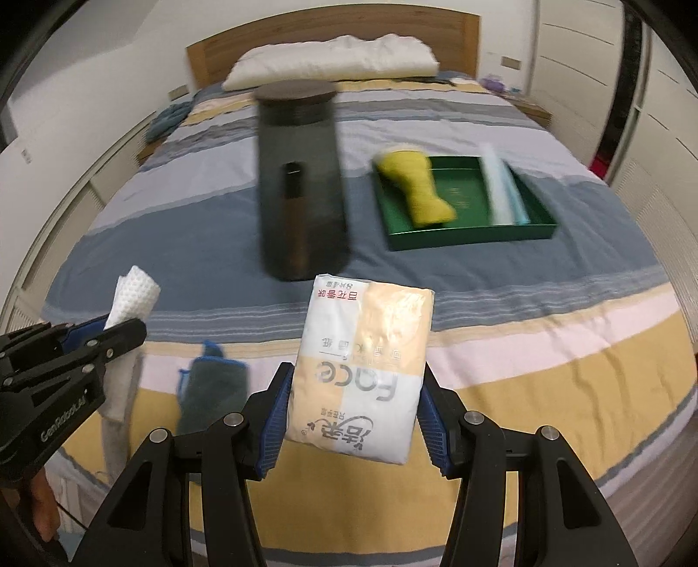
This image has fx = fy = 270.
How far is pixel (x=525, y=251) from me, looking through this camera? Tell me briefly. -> Roughly 45.2 centimeters from the viewpoint.
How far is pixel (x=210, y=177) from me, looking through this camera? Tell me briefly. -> Roughly 67.9 centimeters from the viewpoint.
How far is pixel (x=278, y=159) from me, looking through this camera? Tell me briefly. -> Roughly 27.1 centimeters from the viewpoint.
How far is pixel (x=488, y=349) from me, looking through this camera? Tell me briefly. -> Roughly 35.9 centimeters from the viewpoint.
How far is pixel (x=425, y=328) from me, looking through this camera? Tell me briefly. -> Roughly 10.7 centimeters from the viewpoint.
